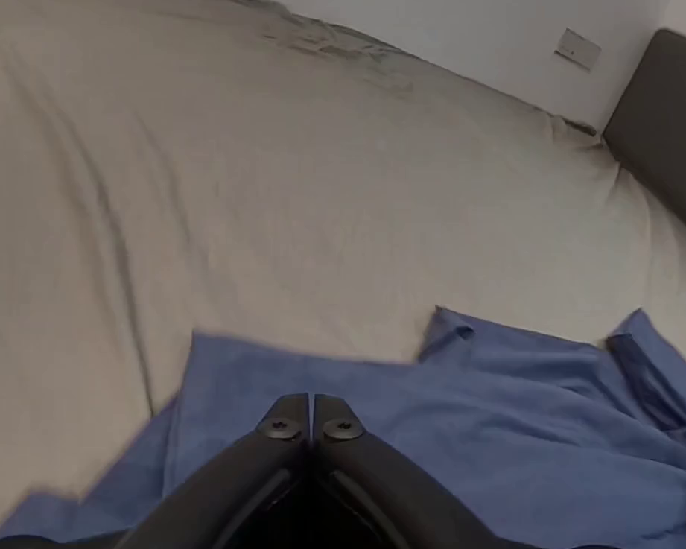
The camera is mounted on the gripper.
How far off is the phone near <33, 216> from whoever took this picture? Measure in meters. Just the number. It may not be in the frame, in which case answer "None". None
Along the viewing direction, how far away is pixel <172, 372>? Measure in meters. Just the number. 0.240
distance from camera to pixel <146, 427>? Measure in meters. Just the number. 0.209
